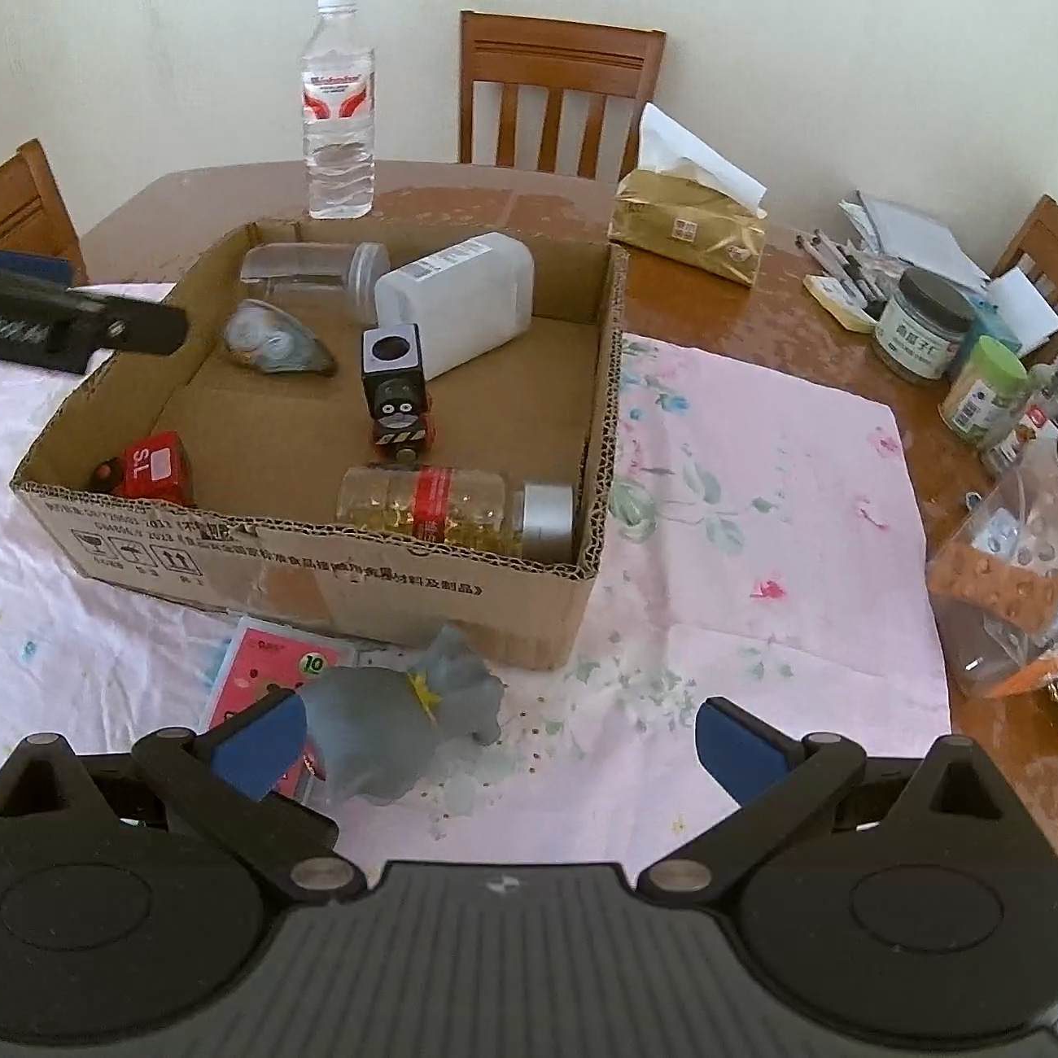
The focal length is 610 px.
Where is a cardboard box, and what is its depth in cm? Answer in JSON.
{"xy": [530, 409], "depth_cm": 32.2}
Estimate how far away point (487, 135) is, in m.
1.003
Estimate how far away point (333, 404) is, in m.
0.316
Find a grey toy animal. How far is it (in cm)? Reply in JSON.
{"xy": [376, 725], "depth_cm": 19.8}
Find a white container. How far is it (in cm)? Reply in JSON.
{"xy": [466, 295], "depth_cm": 29.6}
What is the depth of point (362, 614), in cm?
23.0
